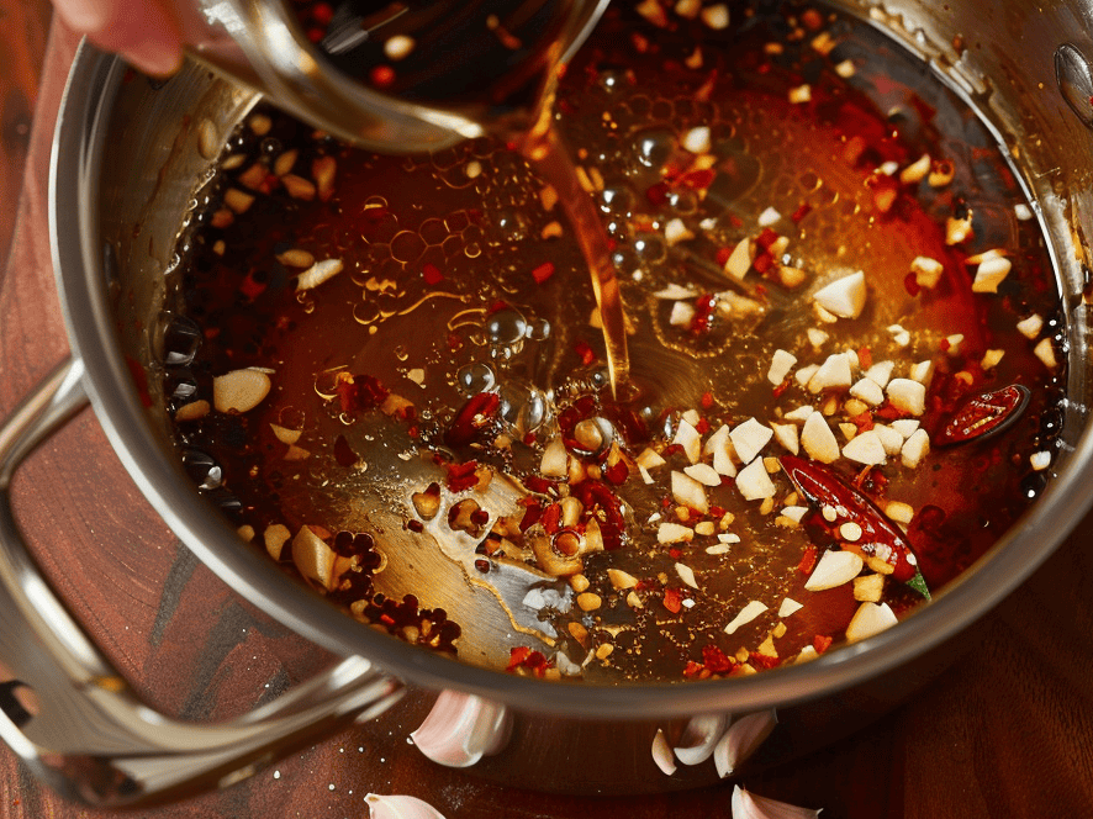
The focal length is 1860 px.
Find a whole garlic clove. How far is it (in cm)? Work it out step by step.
Location: (463, 730)
Edges: (412, 740), (512, 719)
Apparent span = √((512 − 412)² + (740 − 719)²) = 102 px
True span ≈ 2.1 cm
Distance = focal length × true span ÷ apparent span = 1860 × 2.1 ÷ 102 = 38.3 cm
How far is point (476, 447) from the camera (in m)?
0.437
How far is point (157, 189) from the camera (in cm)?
44.2
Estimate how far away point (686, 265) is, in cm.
46.6
